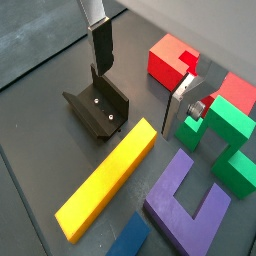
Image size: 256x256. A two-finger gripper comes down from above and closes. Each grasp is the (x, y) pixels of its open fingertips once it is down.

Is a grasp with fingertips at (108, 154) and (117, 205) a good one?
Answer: Yes

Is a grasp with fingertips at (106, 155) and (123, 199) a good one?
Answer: Yes

